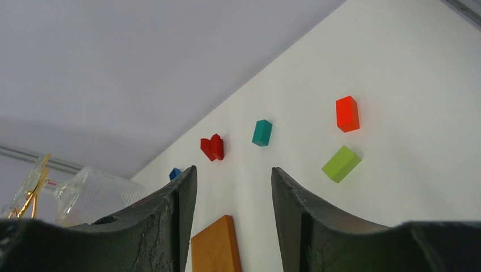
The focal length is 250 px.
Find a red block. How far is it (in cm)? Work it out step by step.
Pixel: (346, 105)
Opposite edges: (345, 97), (349, 131)
Size in pixels = √((349 − 345)² + (131 − 97)²) = 34 px
True size ≈ 5.4 cm
Depth = focal length × true size ÷ size in pixels = 250 × 5.4 ÷ 34 = 39.7 cm
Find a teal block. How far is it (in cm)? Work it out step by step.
Pixel: (262, 130)
Opposite edges: (259, 146), (265, 120)
Size in pixels = √((265 − 259)² + (146 − 120)²) = 27 px
True size ≈ 5.6 cm
Depth = focal length × true size ÷ size in pixels = 250 × 5.6 ÷ 27 = 51.9 cm
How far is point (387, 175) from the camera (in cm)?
32.4
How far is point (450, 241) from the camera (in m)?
0.033
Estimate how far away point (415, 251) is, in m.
0.035
